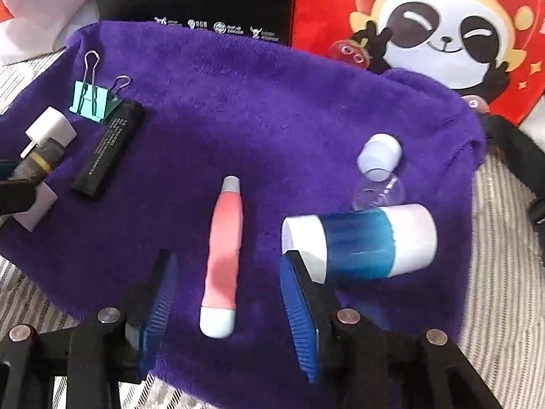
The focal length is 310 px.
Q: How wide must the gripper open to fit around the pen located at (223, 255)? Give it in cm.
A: 1.6 centimetres
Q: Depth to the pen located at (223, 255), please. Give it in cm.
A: 15.0 centimetres
